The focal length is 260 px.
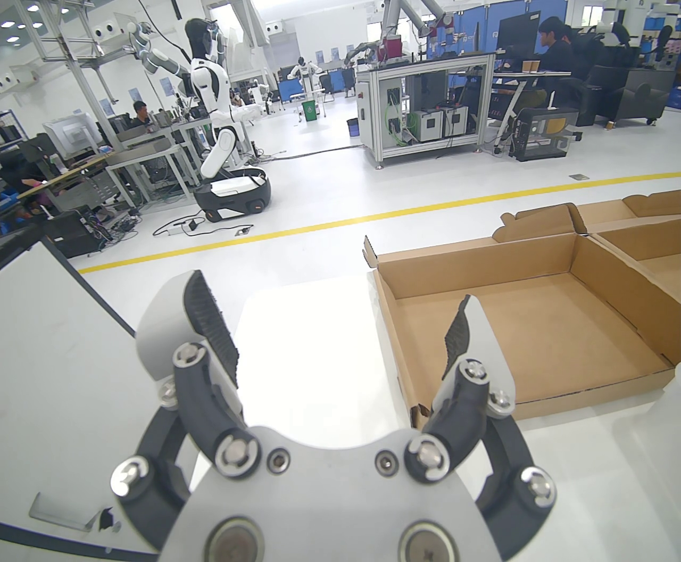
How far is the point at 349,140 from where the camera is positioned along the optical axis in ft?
12.656

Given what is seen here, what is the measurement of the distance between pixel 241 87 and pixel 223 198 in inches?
191.31

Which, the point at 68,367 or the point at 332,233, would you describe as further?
the point at 332,233

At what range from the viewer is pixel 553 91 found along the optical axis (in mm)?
2285

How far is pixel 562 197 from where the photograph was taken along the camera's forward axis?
1831 millimetres

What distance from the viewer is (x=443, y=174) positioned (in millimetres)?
2445

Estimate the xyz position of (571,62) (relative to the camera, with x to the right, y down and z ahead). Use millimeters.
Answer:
(2377, -2211, 2205)

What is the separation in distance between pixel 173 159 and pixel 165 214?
2.671 feet

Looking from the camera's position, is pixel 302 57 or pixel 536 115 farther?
pixel 302 57

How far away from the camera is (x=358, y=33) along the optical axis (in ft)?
15.008

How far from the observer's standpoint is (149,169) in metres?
3.372

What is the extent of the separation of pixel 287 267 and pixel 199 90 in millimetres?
1550

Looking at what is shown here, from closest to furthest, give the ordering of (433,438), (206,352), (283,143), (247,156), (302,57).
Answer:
(433,438)
(206,352)
(247,156)
(283,143)
(302,57)

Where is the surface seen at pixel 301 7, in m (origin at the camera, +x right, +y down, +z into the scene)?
(-0.572, -5.288, 4.496)

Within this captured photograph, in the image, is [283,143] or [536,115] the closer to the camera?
[536,115]

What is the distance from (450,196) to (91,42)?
442.5 centimetres

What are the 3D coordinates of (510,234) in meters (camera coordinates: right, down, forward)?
(0.385, -0.107, 0.536)

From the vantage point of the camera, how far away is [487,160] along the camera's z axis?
2535 mm

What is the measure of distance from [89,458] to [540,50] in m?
4.108

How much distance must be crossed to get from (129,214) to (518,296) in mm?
4071

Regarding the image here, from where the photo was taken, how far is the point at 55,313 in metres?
0.385

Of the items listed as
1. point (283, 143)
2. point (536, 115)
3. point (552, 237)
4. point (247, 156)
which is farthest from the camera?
point (283, 143)

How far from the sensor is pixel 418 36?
2802mm
